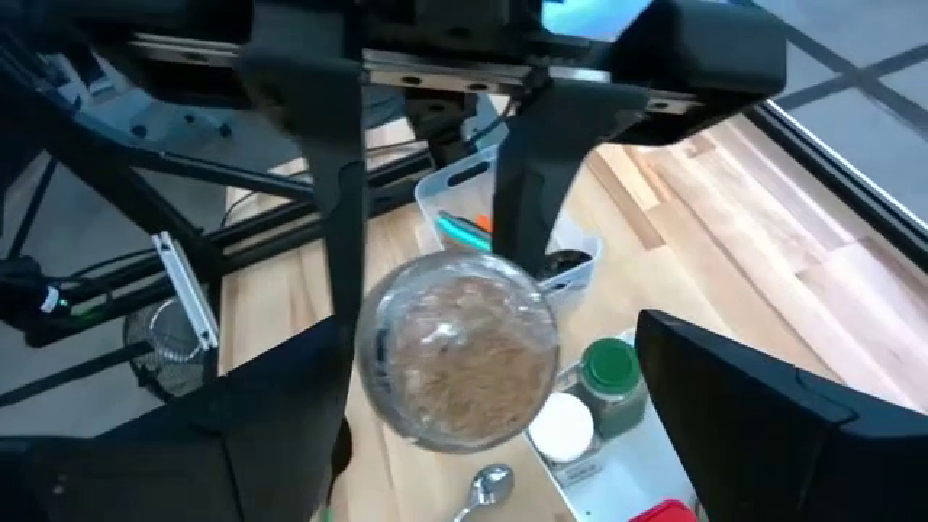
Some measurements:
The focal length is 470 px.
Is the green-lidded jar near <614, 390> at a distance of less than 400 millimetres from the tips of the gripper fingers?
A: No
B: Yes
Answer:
B
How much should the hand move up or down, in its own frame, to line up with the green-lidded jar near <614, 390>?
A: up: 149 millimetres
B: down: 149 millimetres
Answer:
B
